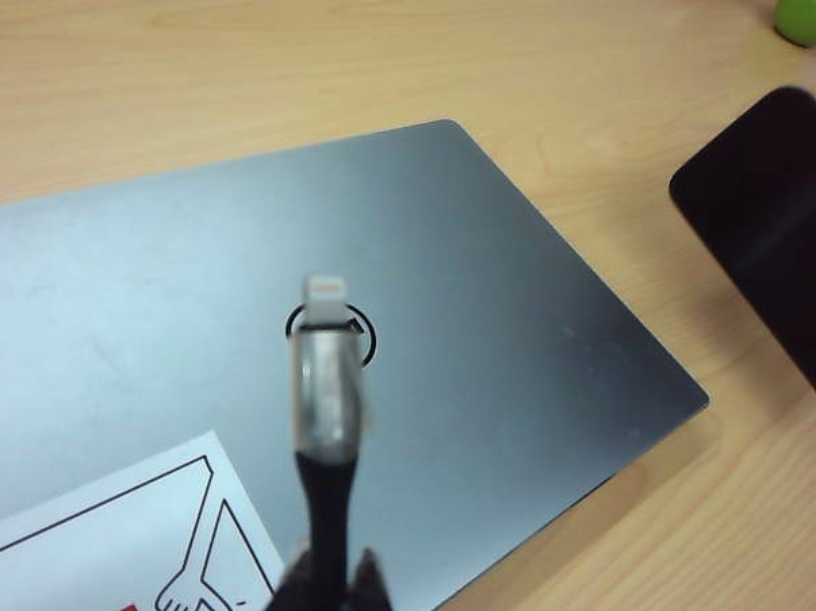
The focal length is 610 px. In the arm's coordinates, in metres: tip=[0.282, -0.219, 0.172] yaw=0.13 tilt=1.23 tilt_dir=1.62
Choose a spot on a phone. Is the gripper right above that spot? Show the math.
Phone: at (762, 218)
Where the gripper would land: below the picture
Offset right in the picture ≈ 0.217 m
Offset up in the picture ≈ 0.223 m
Picture right, in the arm's axes = (cos(yaw), sin(yaw)) = (cos(0.13), sin(0.13)) = (0.992, 0.130)
Picture up, in the arm's axes = (-sin(yaw), cos(yaw)) = (-0.130, 0.992)
Move = offset right × picture right + offset up × picture up = 0.217 × (0.992, 0.130) + 0.223 × (-0.130, 0.992) = (0.186, 0.249) m
Target = tip + move = (0.282, -0.219) + (0.186, 0.249) = (0.468, 0.030) m
Length of the move = √(0.186² + 0.249²) = 0.311 m
Lined up (within 0.02 m)? 0.311 ≥ 0.02, so no
